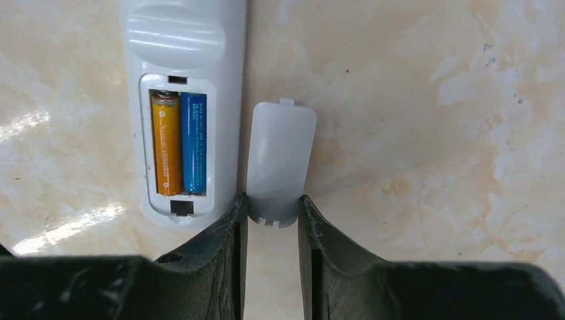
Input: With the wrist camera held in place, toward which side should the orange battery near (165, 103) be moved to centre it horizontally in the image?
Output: right
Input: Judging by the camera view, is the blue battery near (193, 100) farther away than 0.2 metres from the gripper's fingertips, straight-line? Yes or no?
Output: no
